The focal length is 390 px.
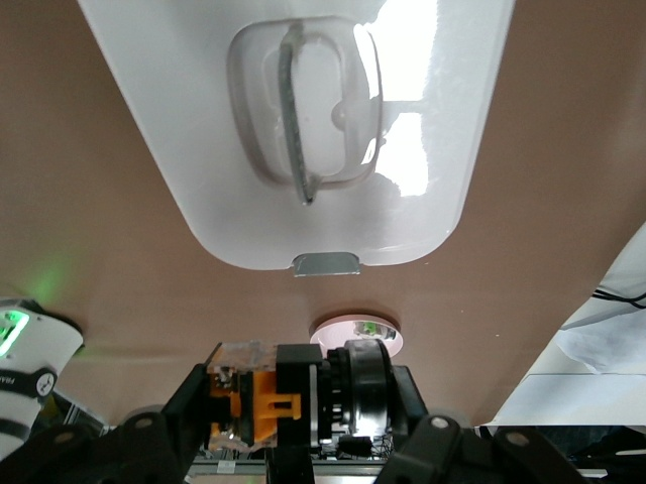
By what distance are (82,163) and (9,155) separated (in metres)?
0.08

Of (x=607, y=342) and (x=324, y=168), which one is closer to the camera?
(x=324, y=168)

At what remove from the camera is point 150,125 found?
266 mm

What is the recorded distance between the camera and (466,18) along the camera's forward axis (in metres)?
0.21

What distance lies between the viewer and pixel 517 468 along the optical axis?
0.307ft

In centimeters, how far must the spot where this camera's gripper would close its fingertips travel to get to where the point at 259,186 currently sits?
18.1

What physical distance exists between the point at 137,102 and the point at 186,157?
0.157 feet

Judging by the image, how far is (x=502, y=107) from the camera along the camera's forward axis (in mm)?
414

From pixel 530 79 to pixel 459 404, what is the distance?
924 mm

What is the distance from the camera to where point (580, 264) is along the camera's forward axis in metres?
0.61

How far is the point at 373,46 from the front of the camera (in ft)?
0.74

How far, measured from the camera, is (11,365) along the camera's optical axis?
66.8 cm

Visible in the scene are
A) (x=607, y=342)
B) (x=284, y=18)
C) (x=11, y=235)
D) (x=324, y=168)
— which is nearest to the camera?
(x=284, y=18)

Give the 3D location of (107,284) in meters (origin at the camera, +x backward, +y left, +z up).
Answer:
(-0.659, 0.371, -0.065)

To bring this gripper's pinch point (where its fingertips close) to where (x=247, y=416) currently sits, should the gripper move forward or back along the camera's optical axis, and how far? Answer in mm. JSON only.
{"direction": "back", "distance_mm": 31}

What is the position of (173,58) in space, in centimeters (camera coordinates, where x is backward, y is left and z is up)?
(-23.2, 9.1, 11.2)

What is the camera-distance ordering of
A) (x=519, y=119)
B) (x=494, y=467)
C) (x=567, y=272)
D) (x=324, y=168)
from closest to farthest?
(x=494, y=467) → (x=324, y=168) → (x=519, y=119) → (x=567, y=272)

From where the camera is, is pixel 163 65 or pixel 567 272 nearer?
pixel 163 65

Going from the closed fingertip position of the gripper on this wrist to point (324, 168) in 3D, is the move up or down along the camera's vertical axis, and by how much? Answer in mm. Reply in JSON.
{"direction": "up", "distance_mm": 120}

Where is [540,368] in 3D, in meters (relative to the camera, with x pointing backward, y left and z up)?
(-0.899, -0.496, -0.283)

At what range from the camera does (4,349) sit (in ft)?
2.21

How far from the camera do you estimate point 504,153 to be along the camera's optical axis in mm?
458

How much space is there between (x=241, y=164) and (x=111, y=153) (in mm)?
262

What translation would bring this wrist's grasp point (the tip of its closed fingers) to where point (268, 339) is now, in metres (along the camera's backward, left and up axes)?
(-0.632, 0.106, -0.127)

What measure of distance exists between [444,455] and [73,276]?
2.318ft

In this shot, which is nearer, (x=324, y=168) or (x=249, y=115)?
(x=249, y=115)

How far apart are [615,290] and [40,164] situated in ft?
2.91
